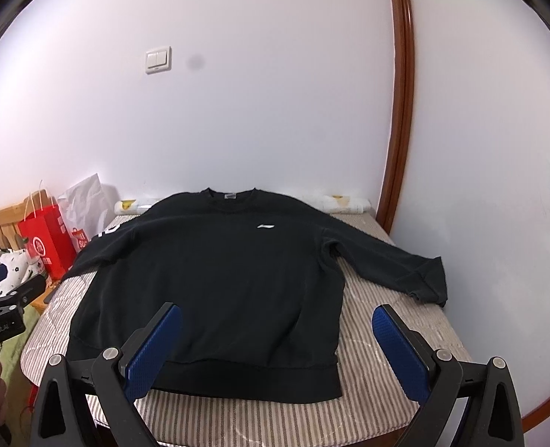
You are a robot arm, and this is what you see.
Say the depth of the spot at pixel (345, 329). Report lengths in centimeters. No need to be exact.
35 centimeters

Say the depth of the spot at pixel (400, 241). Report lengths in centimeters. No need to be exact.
73 centimeters

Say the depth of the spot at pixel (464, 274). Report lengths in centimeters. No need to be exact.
42 centimeters

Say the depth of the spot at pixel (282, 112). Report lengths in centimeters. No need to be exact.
65 centimeters

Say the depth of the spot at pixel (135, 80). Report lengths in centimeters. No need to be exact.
55 centimeters

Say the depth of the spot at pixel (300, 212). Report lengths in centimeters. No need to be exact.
70 centimeters

